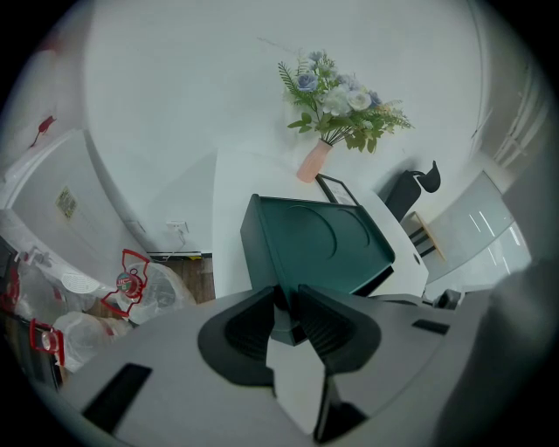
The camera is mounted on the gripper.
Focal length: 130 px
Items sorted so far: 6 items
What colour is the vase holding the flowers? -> The vase is pink.
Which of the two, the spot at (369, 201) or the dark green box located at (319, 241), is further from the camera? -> spot at (369, 201)
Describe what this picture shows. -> A gripper reaches toward a dark green box on a white table, with a vase of flowers behind it and large clear bottles on the floor to the left.
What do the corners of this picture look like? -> The corners are dark, as in a round fisheye view.
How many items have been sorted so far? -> 6 items
